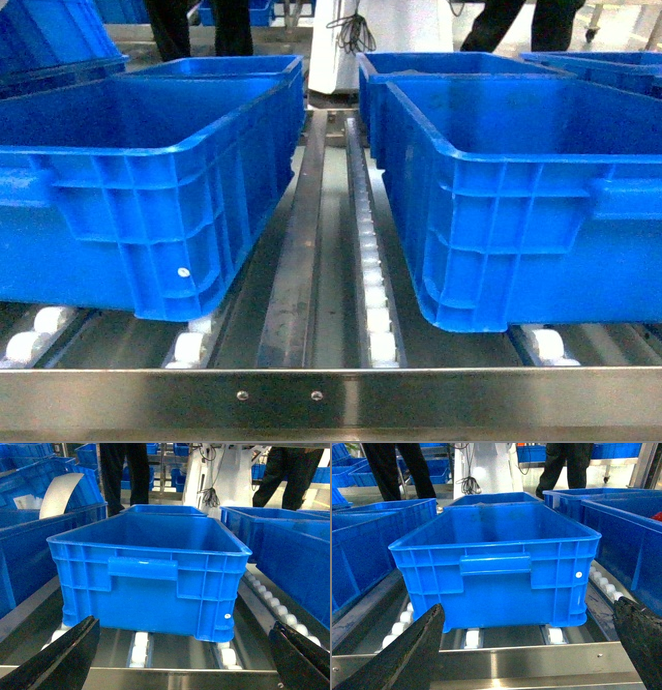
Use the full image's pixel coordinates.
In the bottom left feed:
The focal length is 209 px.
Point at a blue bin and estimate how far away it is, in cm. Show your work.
Location: (149, 579)
Edges: (52, 557), (240, 579)
Apparent span = sqrt((240 - 52)^2 + (579 - 557)^2) = 189 px
Physical span ≈ 29.3 cm
Depth = focal length * physical span / apparent span = 209 * 29.3 / 189 = 32.4 cm
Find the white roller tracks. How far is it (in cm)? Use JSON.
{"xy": [140, 652], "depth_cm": 33.1}
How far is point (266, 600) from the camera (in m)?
0.545
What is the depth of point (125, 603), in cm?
34.4
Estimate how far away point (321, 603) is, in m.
0.426
